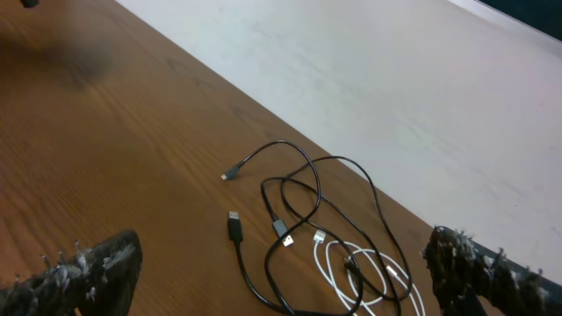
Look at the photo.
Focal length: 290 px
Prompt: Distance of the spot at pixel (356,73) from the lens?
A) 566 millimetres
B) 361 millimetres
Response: A

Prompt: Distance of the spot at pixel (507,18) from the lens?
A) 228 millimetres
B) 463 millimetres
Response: B

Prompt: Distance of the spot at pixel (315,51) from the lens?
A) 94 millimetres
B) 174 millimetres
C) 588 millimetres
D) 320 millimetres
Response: C

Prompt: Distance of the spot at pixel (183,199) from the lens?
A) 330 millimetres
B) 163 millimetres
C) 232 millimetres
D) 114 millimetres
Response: A

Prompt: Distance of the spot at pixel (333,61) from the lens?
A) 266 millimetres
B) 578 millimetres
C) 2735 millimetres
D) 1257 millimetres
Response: B

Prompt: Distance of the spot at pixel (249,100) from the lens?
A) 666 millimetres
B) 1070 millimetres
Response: A

